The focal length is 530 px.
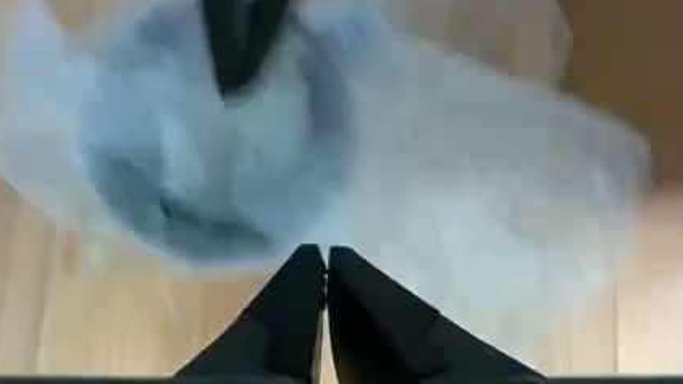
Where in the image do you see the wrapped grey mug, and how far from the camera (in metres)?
(210,137), 0.244 metres

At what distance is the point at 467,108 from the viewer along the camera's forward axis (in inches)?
10.42

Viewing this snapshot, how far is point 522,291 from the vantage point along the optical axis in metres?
0.26

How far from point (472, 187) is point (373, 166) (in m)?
0.05

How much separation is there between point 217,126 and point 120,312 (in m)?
0.10

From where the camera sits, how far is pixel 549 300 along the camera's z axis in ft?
0.85

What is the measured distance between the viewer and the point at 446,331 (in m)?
0.07

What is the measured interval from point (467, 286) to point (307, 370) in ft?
0.68

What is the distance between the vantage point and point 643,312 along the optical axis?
266 millimetres

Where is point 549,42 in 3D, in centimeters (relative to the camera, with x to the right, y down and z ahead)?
(10.5, -7.6, 27.5)

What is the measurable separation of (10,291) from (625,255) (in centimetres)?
29.2

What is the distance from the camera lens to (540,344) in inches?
10.11

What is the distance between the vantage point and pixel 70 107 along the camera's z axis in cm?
23.6

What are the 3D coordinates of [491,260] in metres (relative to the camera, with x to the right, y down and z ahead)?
(0.071, 0.033, 0.258)

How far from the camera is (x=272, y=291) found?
8.1 centimetres
